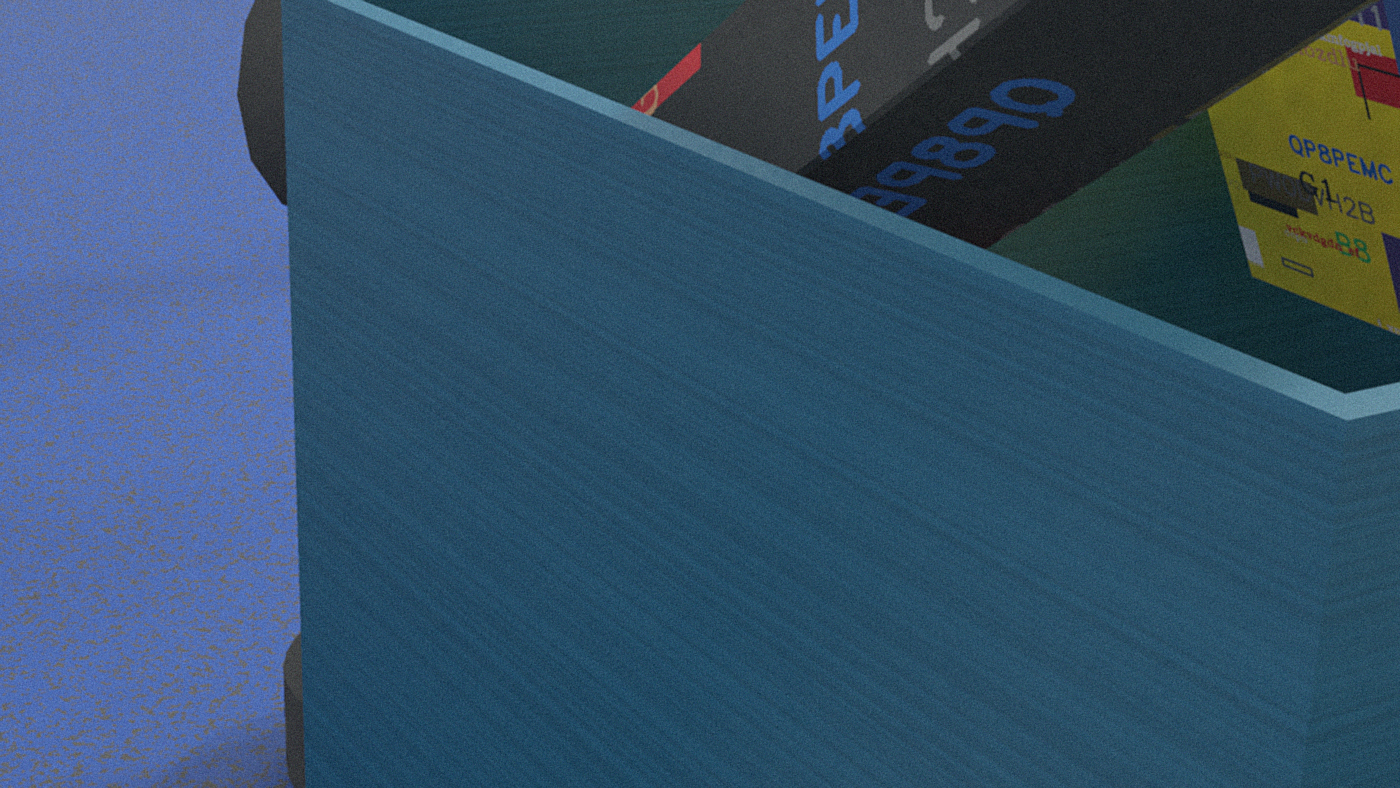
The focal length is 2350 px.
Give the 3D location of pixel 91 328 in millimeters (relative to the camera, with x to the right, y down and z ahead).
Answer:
(-242, -26, 933)

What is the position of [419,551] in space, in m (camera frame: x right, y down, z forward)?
(-0.049, 0.028, 0.412)

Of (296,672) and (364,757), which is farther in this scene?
(296,672)

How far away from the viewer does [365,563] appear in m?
0.43

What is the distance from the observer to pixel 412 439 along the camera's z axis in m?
0.41

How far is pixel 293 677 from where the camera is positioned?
1.894 feet

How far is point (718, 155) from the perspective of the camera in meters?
0.31

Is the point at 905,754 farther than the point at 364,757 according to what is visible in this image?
No

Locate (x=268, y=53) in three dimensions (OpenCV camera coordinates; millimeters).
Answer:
(-97, -77, 529)

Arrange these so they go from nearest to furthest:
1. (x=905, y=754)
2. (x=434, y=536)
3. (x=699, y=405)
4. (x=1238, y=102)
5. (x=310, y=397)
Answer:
(x=905, y=754), (x=699, y=405), (x=434, y=536), (x=310, y=397), (x=1238, y=102)

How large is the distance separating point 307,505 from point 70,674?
22.2 cm

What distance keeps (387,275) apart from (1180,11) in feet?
0.51

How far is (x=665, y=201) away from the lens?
32.0 centimetres

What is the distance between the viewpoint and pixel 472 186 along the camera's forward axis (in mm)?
371

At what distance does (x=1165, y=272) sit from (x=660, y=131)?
0.869ft

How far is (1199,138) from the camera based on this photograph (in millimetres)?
553

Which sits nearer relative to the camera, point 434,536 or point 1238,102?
point 434,536

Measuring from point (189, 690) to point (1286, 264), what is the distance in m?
0.31

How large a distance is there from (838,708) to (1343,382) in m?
0.34

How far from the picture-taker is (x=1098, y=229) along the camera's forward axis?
21.42 inches

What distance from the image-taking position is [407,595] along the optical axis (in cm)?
41.9

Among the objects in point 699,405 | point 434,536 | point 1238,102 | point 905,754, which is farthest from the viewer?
point 1238,102

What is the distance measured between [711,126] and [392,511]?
92 millimetres
